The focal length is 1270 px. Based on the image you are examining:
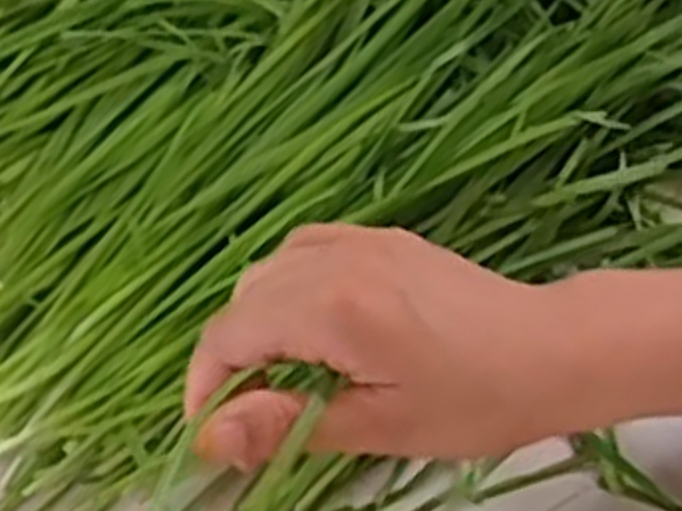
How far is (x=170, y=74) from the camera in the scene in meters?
0.552

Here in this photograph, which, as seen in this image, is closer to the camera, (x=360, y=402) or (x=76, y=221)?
(x=360, y=402)

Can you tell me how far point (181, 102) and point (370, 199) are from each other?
10.2cm

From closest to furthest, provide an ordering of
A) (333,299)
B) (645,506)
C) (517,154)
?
1. (333,299)
2. (645,506)
3. (517,154)

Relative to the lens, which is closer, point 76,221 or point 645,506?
point 645,506

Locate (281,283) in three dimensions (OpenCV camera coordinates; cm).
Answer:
(-1.7, 0.8, 38.5)

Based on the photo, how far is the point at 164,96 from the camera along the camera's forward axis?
0.544m

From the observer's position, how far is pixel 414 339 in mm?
365

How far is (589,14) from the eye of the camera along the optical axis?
515mm

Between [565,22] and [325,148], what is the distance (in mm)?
114

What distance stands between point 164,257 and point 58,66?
0.120m

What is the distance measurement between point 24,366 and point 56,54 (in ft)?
0.512

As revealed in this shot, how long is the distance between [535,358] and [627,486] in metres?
0.099

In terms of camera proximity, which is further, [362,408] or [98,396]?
[98,396]

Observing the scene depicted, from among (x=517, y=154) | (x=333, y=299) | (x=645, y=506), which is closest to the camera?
(x=333, y=299)

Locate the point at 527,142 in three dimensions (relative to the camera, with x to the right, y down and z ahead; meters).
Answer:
(0.072, -0.044, 0.485)

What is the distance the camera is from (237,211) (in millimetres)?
498

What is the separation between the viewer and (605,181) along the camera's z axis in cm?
48.8

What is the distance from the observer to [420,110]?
1.726 feet

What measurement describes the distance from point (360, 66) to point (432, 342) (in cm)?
20.0

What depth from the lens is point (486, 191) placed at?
485 mm

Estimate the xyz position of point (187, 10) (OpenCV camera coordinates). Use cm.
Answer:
(-6.7, -10.7, 56.6)

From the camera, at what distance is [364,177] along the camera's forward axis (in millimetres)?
500
